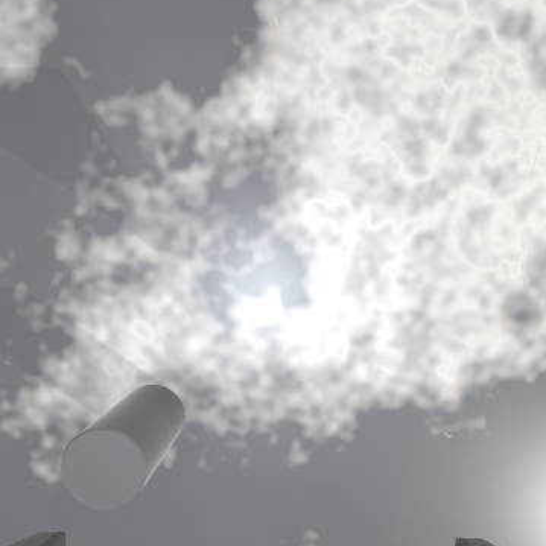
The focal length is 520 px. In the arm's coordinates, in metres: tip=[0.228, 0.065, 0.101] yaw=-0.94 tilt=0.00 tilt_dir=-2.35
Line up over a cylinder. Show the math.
Cylinder: at (122, 447)
Spot straight below the gripper: (275, 416)
Gap right in the image ≈ -0.041 m
Gap up in the image ≈ 0.006 m, ignoring height (the point only appears below the landing spot because of the viewpoint)
Image right, in the arm's axes = (cos(yaw), sin(yaw)) = (cos(-0.94), sin(-0.94)) = (0.590, -0.808)
Image up, in the arm's axes = (-sin(yaw), cos(yaw)) = (0.808, 0.590)
Move = gap right * image right + gap up * image up = -0.041 * (0.590, -0.808) + 0.006 * (0.808, 0.590) = (-0.019, 0.037) m
New position = tip + move = (0.228, 0.065) + (-0.019, 0.037) = (0.209, 0.102) m
Distance to move = sqrt((-0.019)^2 + 0.037^2) = 0.042 m
Lined up already (within 0.02 m)? 0.042 >= 0.02, so no
